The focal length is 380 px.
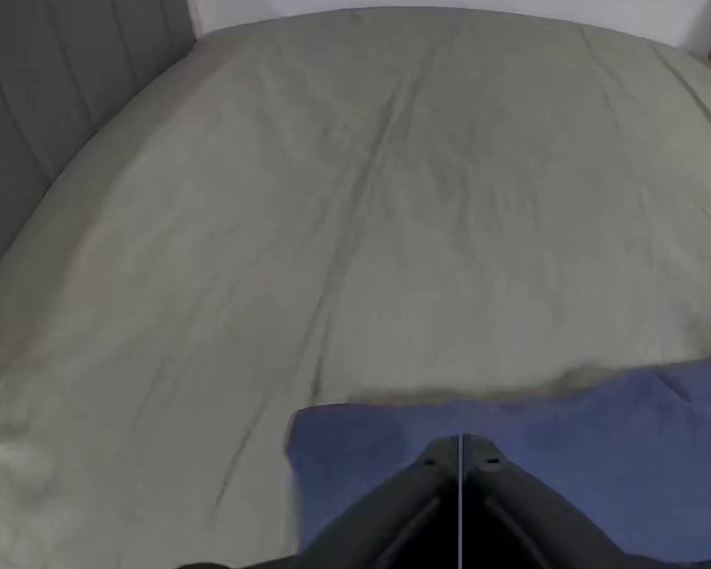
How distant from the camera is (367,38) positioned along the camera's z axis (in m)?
0.637

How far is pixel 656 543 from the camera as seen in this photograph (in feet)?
0.446

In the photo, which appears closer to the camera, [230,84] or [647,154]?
[647,154]

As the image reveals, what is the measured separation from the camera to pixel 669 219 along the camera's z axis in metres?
0.277

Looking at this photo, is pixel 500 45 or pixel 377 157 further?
pixel 500 45

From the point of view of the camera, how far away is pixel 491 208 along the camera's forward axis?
31.0cm

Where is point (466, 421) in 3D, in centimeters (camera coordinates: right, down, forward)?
(6.1, 8.0, 20.4)

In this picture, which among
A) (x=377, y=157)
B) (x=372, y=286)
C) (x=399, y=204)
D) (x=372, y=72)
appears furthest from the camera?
(x=372, y=72)

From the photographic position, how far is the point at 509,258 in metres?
0.275

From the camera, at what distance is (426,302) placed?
0.262 meters

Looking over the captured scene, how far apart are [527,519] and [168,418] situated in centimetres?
24.9

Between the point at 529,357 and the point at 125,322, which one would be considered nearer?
the point at 529,357

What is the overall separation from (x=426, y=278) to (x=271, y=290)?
118 millimetres

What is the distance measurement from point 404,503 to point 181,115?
61.7cm

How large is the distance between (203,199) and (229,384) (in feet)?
0.695

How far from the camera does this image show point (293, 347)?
25.8 centimetres

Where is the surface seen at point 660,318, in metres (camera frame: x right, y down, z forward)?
(0.228, 0.027, 0.219)

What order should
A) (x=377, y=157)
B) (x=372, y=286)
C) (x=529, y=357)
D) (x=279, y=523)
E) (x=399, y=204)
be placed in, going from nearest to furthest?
(x=279, y=523) → (x=529, y=357) → (x=372, y=286) → (x=399, y=204) → (x=377, y=157)

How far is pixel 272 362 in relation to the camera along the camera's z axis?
9.98 inches

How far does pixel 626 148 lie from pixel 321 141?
360 mm

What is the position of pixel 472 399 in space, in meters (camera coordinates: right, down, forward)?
(0.068, 0.071, 0.214)

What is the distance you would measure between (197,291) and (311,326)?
0.361 feet

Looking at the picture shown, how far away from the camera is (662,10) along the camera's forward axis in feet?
2.010
